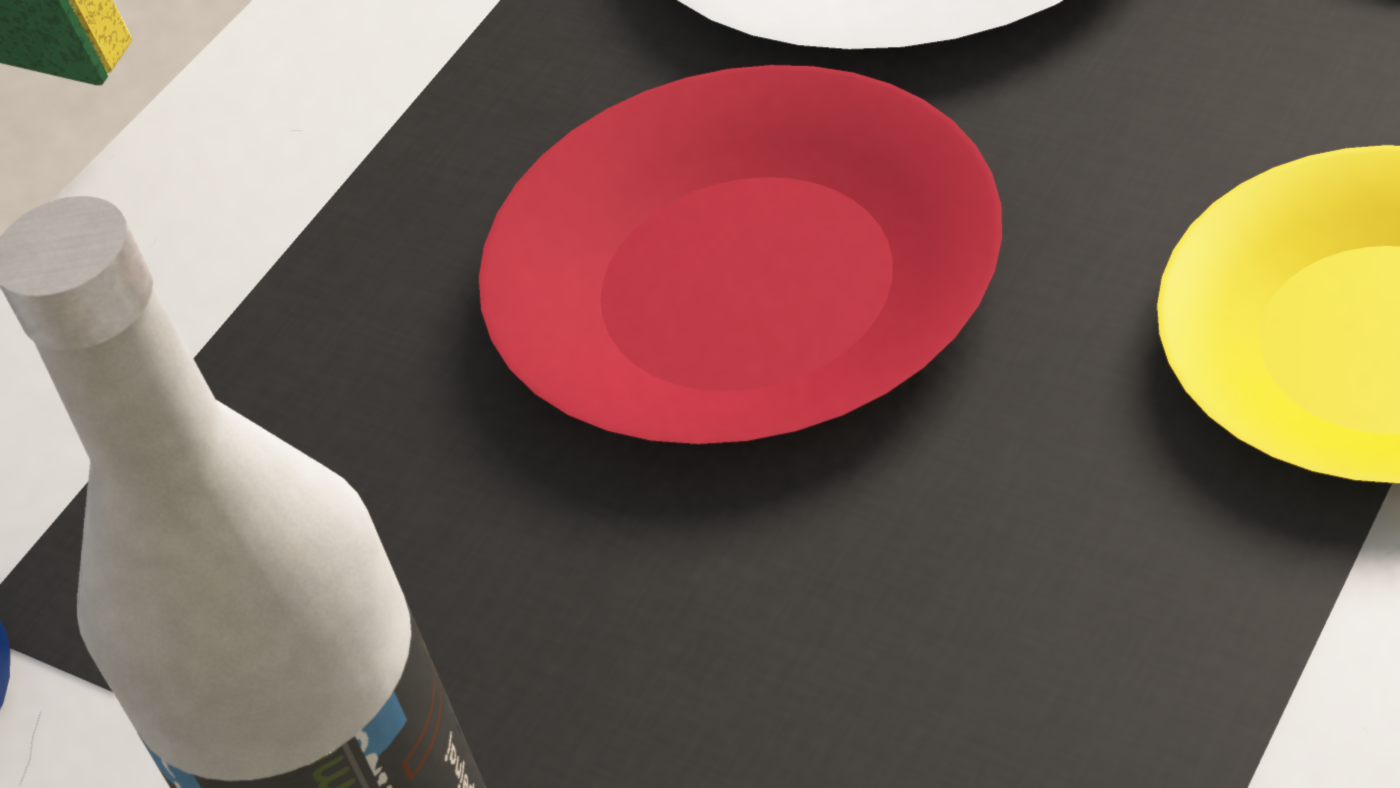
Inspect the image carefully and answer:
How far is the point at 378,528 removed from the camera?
862mm

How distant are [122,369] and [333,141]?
47.9cm

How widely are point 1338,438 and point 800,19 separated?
0.29 metres

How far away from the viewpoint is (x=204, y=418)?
1.849 ft

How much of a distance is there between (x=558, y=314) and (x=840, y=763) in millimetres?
220

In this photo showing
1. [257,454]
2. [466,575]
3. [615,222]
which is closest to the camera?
[257,454]

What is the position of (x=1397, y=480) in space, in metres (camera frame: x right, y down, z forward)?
(0.219, 0.027, 0.776)

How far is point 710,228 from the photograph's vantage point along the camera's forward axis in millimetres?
928

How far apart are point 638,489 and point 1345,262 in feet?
0.85

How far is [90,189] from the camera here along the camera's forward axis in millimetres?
1013

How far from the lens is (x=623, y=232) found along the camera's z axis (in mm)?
934

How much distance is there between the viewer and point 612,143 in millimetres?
947

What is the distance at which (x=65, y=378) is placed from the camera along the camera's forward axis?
1.773 ft

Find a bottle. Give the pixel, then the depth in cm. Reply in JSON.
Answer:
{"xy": [219, 549], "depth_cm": 57.3}

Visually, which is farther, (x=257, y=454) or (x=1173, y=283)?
(x=1173, y=283)

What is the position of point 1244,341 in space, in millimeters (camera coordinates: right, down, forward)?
(186, -18, 843)

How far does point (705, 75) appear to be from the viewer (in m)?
0.96

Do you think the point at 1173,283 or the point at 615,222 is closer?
the point at 1173,283
